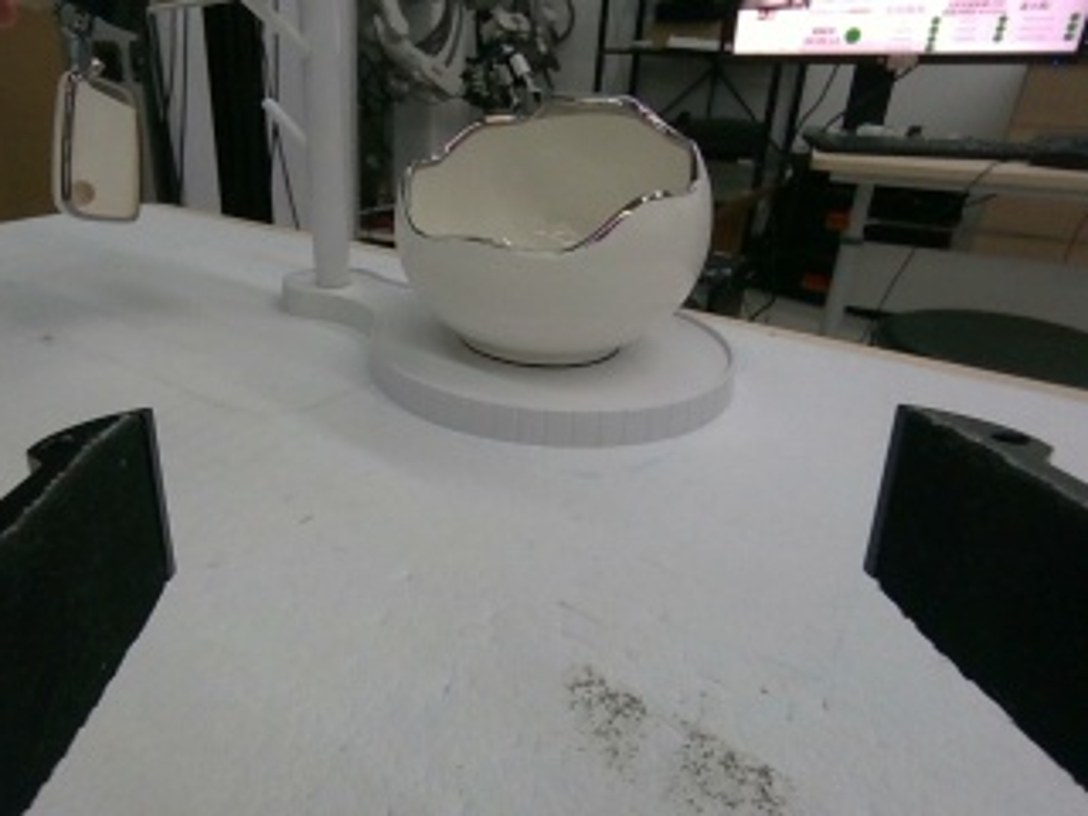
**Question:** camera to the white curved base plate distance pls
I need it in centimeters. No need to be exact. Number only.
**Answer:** 29

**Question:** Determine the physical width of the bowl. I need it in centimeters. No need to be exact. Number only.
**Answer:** 12

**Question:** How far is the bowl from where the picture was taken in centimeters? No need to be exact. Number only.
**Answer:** 36

